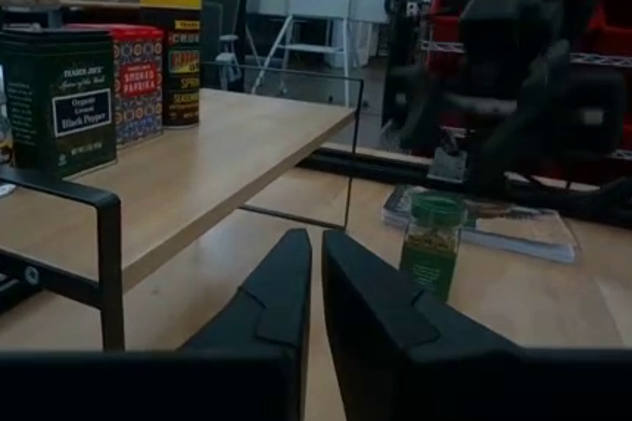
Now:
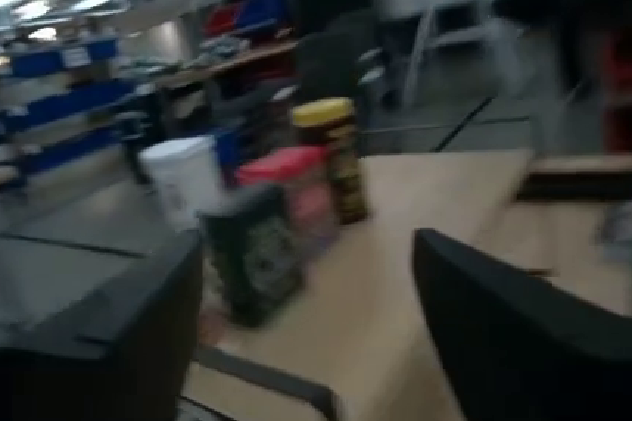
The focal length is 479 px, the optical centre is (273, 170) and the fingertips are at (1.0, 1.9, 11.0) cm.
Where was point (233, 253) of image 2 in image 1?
[37, 85]
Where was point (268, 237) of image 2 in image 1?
[84, 84]
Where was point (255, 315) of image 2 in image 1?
[42, 161]
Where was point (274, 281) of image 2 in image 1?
[77, 133]
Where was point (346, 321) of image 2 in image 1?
[147, 188]
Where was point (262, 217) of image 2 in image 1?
[83, 62]
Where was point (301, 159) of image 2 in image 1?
[139, 31]
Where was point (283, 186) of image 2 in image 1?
[115, 45]
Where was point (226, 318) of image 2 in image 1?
[8, 156]
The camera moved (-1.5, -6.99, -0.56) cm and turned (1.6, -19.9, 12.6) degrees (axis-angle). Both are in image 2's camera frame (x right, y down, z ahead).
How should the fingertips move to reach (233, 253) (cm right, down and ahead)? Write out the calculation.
Match in image 1: (37, 85)
Lens distortion: small
With the camera's turn undone = (37, 85) rotated by (-1.6, 19.9, -12.6) degrees = (209, 137)
Parallax in y = 137 − 253 = -116 px
Pixels from centre = 137 − 170 = -33 px
Depth = (focal length × move down − pixels from centre × move ahead) ÷ parallax = (479 × (-6.99) − (-33) × (-0.56)) ÷ (-116) = (-3348.21 − 18.48) ÷ (-116) = -3366.69 ÷ (-116) = 29.0 cm
Right of the camera = (x − centre x) × depth ÷ focal length = (233 − 273) × 29.0 ÷ 479 = -2.4 cm
Down from the camera = (y − centre y) × depth ÷ focal length = (253 − 170) × 29.0 ÷ 479 = 5.0 cm
Offset = (right, down, depth) − fingertips = (-2.4, 5.0, 29.0) − (1.0, 1.9, 11.0) = (-3.4, 3.1, 18.0) cm
If I closed now, would that point be between the fingertips? no
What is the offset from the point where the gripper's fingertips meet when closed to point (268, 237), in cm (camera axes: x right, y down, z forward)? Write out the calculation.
Match in image 1: (84, 84)
Lens distortion: small
With the camera's turn undone = (84, 84) rotated by (-1.6, 19.9, -12.6) degrees = (247, 126)
Parallax in y = 126 − 237 = -111 px
Pixels from centre = 126 − 170 = -44 px
Depth = (focal length × move down − pixels from centre × move ahead) ÷ parallax = (479 × (-6.99) − (-44) × (-0.56)) ÷ (-111) = (-3348.21 − 24.64) ÷ (-111) = -3372.85 ÷ (-111) = 30.4 cm
Right of the camera = (x − centre x) × depth ÷ focal length = (268 − 273) × 30.4 ÷ 479 = -0.3 cm
Down from the camera = (y − centre y) × depth ÷ focal length = (237 − 170) × 30.4 ÷ 479 = 4.3 cm
Offset = (right, down, depth) − fingertips = (-0.3, 4.3, 30.4) − (1.0, 1.9, 11.0) = (-1.3, 2.4, 19.4) cm
If I closed now, would that point be between the fingertips? no
